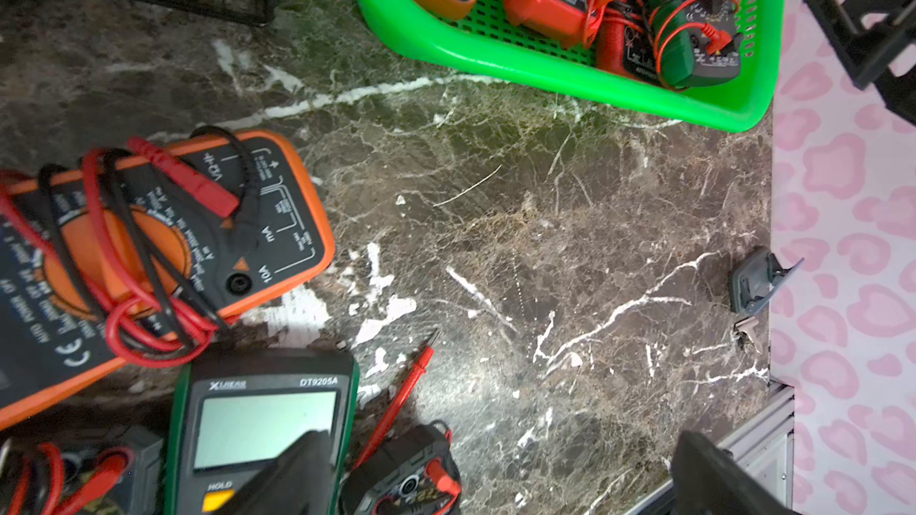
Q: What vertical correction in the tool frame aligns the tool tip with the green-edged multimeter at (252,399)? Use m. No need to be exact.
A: Move the gripper 0.07 m down.
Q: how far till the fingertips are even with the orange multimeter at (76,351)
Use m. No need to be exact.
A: Approximately 0.05 m.
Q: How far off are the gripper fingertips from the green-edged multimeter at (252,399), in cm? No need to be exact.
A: Roughly 17 cm.
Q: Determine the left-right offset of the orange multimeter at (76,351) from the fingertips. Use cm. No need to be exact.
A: Just about 17 cm left.
